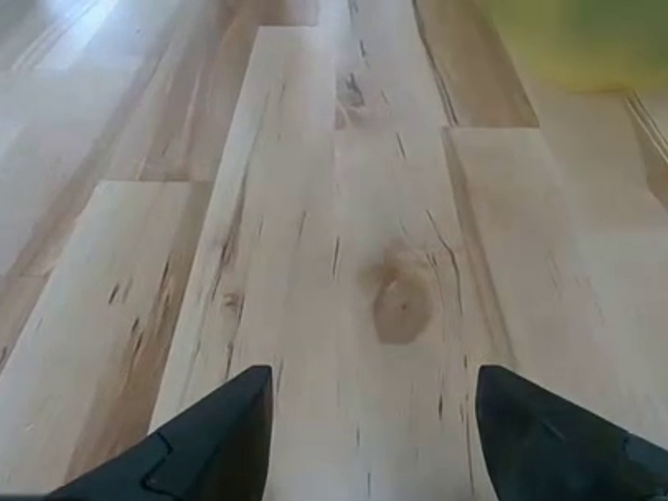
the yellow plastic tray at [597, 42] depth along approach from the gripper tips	18.3 centimeters
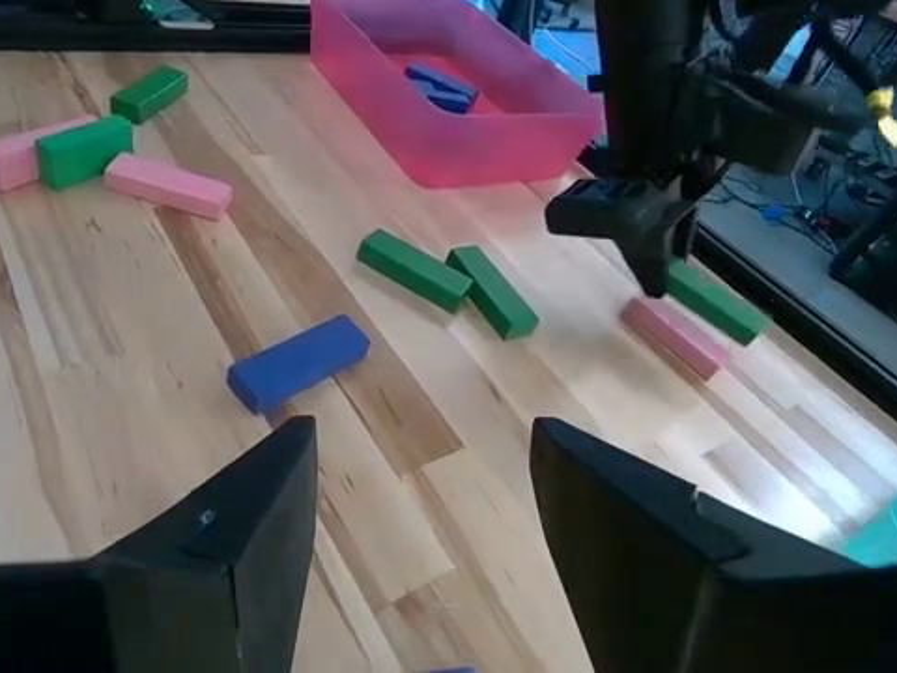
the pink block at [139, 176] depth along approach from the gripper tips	29.6 centimeters
